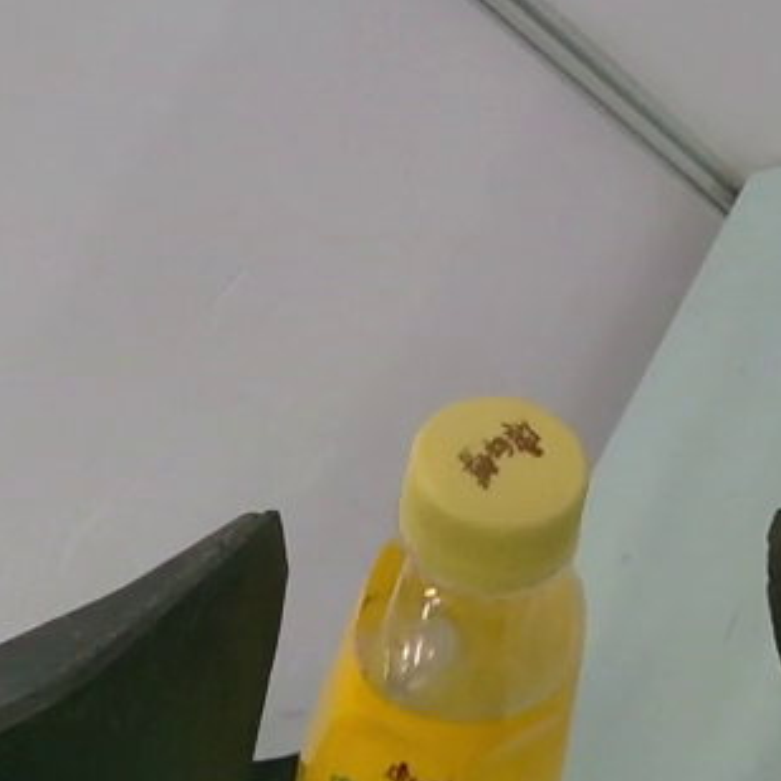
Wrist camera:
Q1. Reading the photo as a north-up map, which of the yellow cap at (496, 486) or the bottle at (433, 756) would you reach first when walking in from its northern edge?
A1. the yellow cap

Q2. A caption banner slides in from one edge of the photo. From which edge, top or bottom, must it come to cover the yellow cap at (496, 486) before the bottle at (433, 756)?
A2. top

